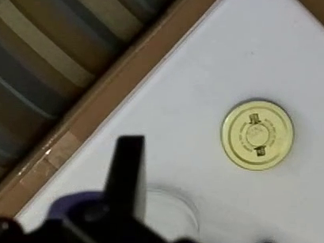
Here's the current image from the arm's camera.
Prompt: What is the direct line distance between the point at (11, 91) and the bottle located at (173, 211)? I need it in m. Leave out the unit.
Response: 0.20

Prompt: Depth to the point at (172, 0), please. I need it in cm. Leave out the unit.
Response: 59

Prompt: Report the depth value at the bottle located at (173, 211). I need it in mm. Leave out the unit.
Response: 544

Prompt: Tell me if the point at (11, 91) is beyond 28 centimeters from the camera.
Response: yes

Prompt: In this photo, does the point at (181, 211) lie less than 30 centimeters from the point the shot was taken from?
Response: no

